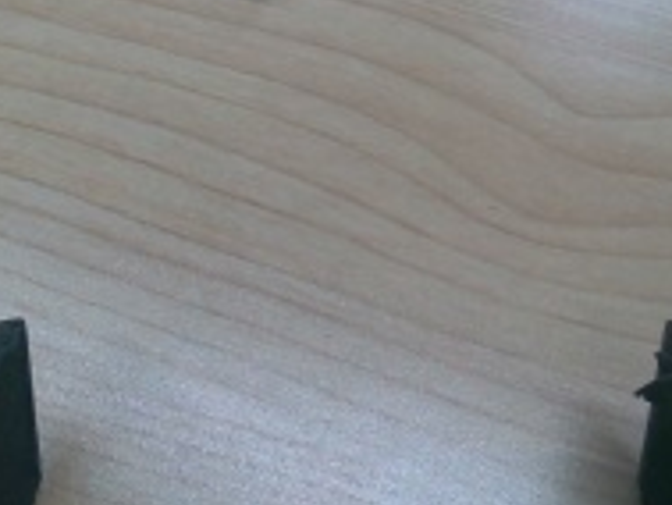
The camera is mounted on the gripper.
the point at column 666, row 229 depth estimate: 128mm
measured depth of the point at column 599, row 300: 120mm
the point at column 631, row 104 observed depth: 142mm
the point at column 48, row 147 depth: 129mm
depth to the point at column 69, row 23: 145mm
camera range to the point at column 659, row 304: 120mm
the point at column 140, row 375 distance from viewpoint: 108mm
